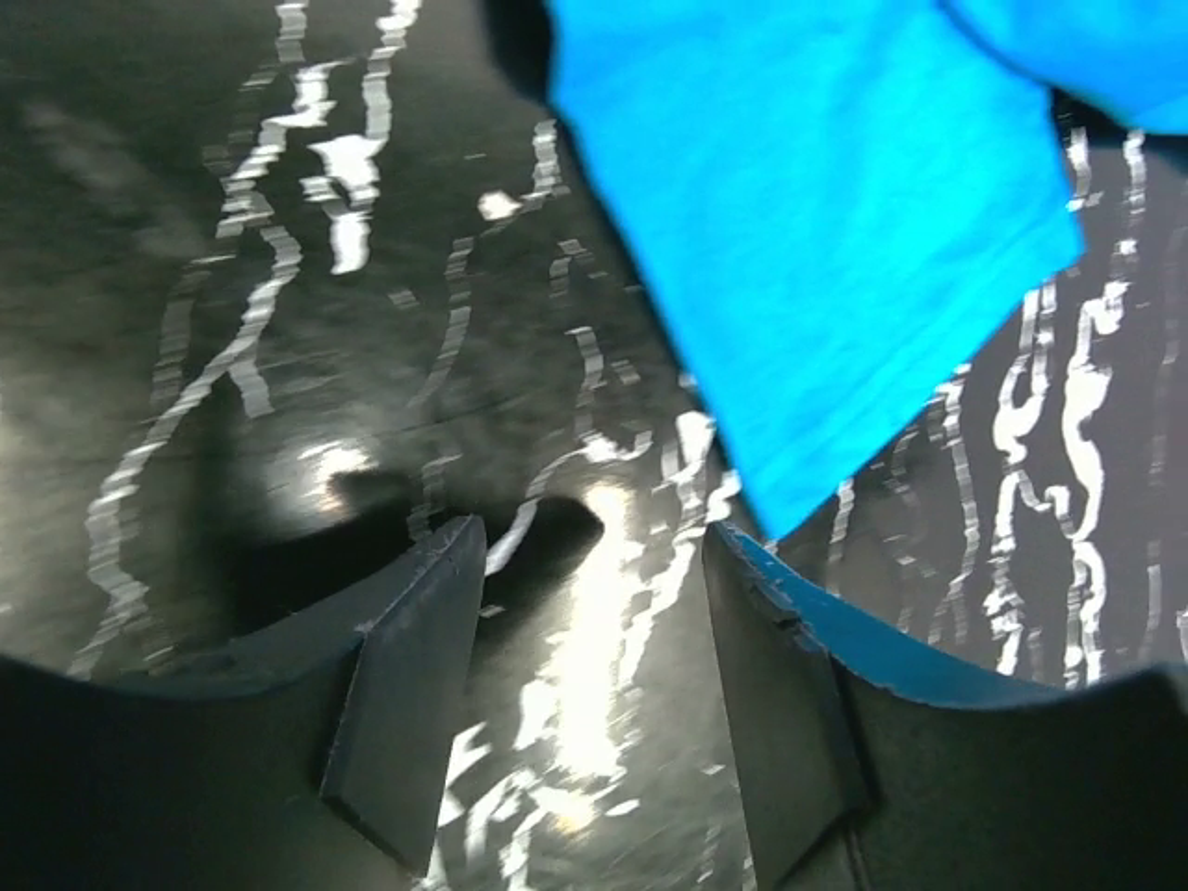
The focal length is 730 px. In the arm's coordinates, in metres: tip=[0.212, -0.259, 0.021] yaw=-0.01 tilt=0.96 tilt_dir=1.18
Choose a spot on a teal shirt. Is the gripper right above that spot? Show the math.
Teal shirt: at (830, 180)
Spot straight below the gripper: (556, 538)
Gap right in the image ≈ 0.080 m
Gap up in the image ≈ 0.095 m
Image right, in the arm's axes = (cos(yaw), sin(yaw)) = (cos(-0.01), sin(-0.01)) = (1.000, -0.010)
Image up, in the arm's axes = (-sin(yaw), cos(yaw)) = (0.010, 1.000)
Move = gap right × image right + gap up × image up = 0.080 × (1.000, -0.010) + 0.095 × (0.010, 1.000) = (0.081, 0.094) m
New position = tip + move = (0.212, -0.259) + (0.081, 0.094) = (0.293, -0.165) m
Distance to move = √(0.081² + 0.094²) = 0.124 m
Lined up (within 0.02 m)? 0.124 ≥ 0.02, so no
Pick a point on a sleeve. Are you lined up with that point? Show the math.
Sleeve: at (1116, 54)
Spot straight below the gripper: (556, 538)
Gap right in the image ≈ 0.170 m
Gap up in the image ≈ 0.142 m
Image right, in the arm's axes = (cos(yaw), sin(yaw)) = (cos(-0.01), sin(-0.01)) = (1.000, -0.010)
Image up, in the arm's axes = (-sin(yaw), cos(yaw)) = (0.010, 1.000)
Move = gap right × image right + gap up × image up = 0.170 × (1.000, -0.010) + 0.142 × (0.010, 1.000) = (0.171, 0.140) m
New position = tip + move = (0.212, -0.259) + (0.171, 0.140) = (0.383, -0.119) m
Distance to move = √(0.171² + 0.140²) = 0.221 m
Lined up (within 0.02 m)? 0.221 ≥ 0.02, so no
